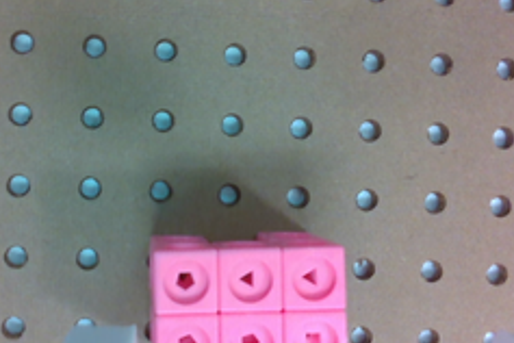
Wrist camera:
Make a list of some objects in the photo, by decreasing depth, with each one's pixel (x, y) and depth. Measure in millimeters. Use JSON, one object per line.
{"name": "pink toy block", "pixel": [183, 274], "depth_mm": 212}
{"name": "pink toy block", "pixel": [313, 276], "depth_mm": 207}
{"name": "pink toy block", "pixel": [250, 272], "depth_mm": 205}

